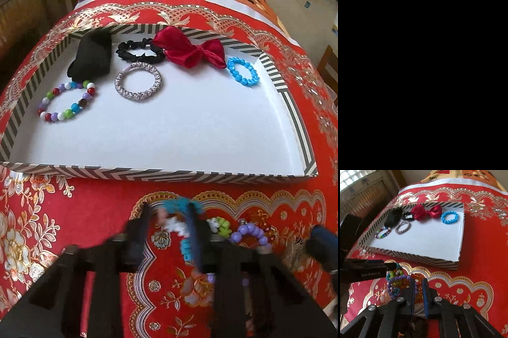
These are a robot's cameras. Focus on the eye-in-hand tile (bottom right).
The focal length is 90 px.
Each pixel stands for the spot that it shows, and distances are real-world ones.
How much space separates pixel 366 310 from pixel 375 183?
2.636 ft

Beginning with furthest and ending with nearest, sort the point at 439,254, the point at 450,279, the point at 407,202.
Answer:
the point at 407,202, the point at 439,254, the point at 450,279

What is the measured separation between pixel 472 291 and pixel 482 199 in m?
0.39

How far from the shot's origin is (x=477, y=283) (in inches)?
5.95

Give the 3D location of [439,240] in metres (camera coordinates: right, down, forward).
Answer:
(0.041, -0.035, 0.233)

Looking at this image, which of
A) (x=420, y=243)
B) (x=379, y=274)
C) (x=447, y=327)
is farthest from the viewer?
(x=420, y=243)

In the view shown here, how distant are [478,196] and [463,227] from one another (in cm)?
28.7

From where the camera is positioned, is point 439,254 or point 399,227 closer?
point 439,254

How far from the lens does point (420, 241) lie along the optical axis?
0.25 meters

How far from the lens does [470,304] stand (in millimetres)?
134

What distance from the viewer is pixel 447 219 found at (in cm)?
27.2

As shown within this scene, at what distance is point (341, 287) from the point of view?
0.272 feet

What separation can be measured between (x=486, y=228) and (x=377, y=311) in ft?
0.98

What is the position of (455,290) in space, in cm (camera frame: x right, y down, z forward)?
(6.1, 6.7, 15.7)

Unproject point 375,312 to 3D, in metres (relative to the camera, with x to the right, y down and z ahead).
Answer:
(-0.038, 0.047, 0.056)

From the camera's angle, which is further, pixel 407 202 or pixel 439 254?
pixel 407 202

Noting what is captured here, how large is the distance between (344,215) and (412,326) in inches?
25.14

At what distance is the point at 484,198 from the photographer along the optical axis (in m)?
0.29

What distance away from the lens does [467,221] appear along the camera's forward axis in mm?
253

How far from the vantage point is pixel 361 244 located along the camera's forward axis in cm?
28.4

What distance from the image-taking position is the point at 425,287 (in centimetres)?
9.8

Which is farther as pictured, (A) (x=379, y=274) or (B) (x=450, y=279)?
(B) (x=450, y=279)

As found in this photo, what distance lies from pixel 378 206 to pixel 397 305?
753 mm
